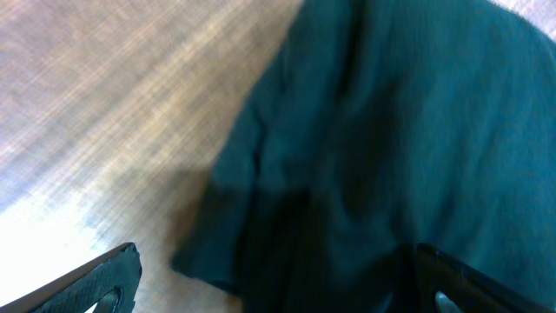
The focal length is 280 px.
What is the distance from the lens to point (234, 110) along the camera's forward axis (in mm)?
129

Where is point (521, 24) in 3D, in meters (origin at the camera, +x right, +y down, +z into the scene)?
(0.096, -0.052, 0.110)

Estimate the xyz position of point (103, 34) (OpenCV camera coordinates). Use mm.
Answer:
(-76, -53, 121)

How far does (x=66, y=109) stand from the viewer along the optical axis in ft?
0.374

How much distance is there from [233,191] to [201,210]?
0.016 meters

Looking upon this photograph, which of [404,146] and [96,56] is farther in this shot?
[96,56]

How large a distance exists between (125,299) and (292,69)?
3.92 inches

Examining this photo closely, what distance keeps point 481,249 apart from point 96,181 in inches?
5.74

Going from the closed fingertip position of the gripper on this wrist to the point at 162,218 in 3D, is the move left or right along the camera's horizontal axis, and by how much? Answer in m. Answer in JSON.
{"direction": "left", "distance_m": 0.047}

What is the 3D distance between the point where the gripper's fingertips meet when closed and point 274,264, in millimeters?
14

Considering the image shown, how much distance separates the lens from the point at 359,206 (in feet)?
0.318

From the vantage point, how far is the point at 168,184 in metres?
0.118

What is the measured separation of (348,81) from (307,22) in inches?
1.22

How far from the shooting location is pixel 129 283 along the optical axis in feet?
0.294

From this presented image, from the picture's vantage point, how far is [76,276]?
6.9cm

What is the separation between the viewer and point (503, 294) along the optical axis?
6.2 centimetres

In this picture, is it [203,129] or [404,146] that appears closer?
[404,146]

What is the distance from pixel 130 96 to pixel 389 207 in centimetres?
11.2

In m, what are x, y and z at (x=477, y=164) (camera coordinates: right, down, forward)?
(0.070, 0.003, 0.099)

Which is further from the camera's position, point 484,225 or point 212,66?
point 212,66

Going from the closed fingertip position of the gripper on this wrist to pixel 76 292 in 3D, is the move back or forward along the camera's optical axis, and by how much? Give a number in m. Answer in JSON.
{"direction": "back", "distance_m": 0.029}

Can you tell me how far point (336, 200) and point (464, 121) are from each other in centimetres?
5.4

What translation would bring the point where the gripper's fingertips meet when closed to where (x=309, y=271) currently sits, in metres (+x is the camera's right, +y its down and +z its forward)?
(0.012, 0.006, 0.004)

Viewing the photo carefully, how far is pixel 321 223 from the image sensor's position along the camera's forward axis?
10.0 centimetres

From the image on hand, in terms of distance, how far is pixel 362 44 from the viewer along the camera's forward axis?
10.8 centimetres
